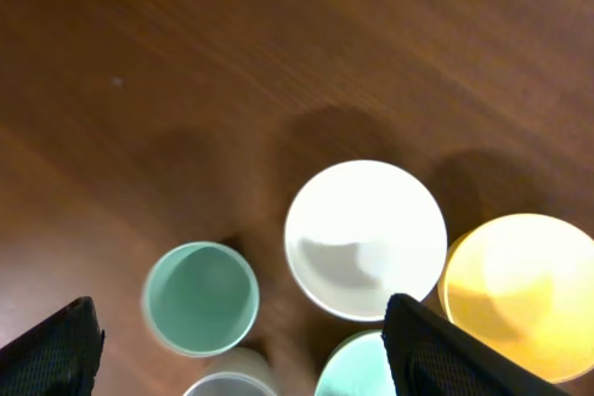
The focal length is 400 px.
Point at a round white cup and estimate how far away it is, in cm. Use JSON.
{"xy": [365, 238], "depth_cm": 34.2}
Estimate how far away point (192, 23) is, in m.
0.377
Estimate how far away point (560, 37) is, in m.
0.349
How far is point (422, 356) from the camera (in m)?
0.077
